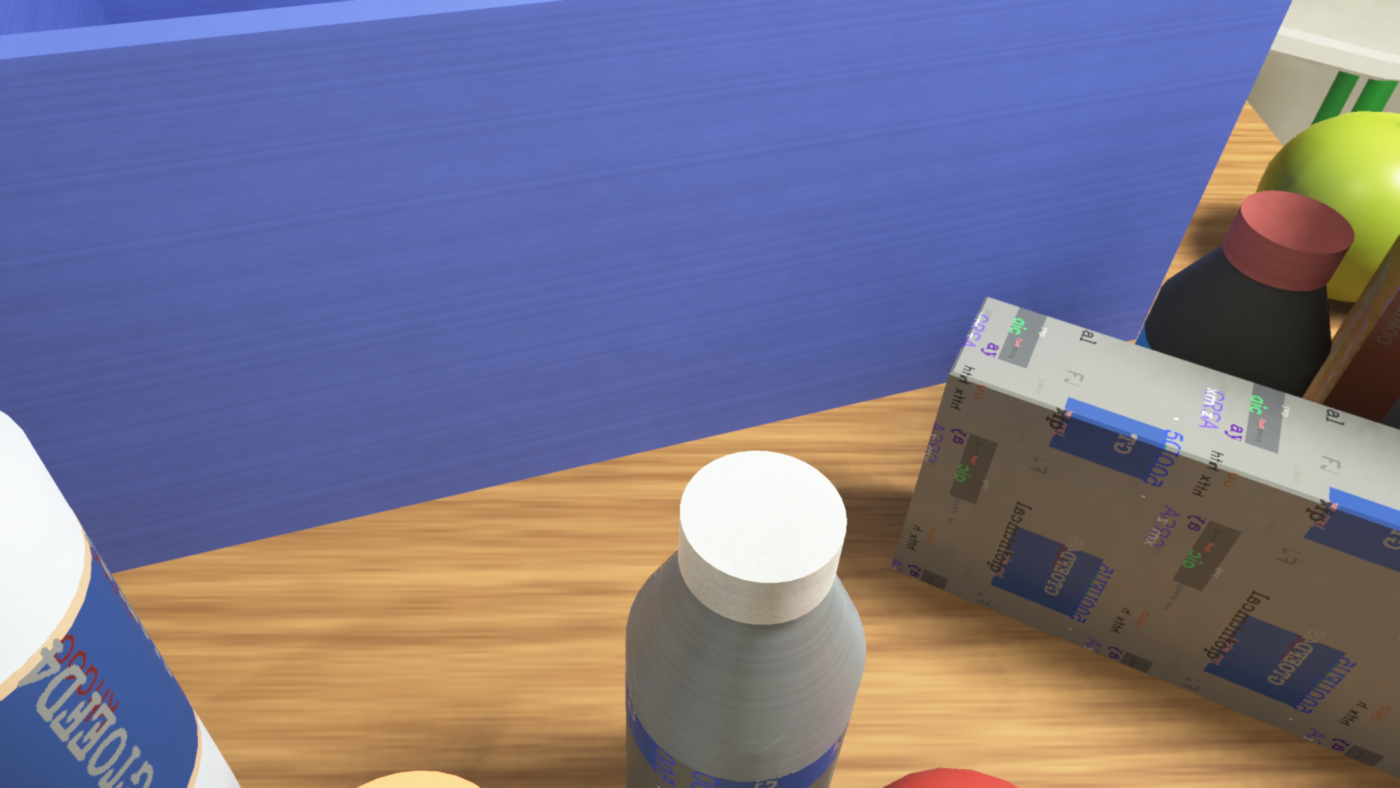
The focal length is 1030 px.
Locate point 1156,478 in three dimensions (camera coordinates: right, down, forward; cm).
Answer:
(11.9, 2.2, 26.9)

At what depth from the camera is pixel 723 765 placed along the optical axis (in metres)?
0.202

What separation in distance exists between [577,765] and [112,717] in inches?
4.91

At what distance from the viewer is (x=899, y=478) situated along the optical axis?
37.0cm

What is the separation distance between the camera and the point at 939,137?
318 millimetres

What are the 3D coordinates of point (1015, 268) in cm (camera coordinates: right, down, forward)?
(11.4, -4.5, 37.3)

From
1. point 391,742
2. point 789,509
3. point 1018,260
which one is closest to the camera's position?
point 789,509

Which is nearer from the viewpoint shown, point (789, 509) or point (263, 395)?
point (789, 509)

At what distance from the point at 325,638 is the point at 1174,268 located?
38.6 cm

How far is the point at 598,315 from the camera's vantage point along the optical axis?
0.321 meters

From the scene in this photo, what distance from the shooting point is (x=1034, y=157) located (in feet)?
1.108

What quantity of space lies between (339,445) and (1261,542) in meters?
0.265

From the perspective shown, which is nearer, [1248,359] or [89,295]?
[89,295]

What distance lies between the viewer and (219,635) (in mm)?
313

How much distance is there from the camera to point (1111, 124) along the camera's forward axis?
33.9cm

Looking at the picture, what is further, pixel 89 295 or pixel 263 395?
pixel 263 395

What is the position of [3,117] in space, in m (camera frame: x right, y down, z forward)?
(-0.152, -0.060, 0.224)

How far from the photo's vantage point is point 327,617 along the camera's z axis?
0.319m

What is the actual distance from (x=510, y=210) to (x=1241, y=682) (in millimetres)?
251

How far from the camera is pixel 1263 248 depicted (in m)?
0.284

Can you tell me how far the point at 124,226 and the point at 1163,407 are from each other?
0.266 meters

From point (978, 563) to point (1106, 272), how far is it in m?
0.140

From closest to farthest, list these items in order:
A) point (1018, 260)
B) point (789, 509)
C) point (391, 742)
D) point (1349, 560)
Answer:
point (789, 509) < point (1349, 560) < point (391, 742) < point (1018, 260)
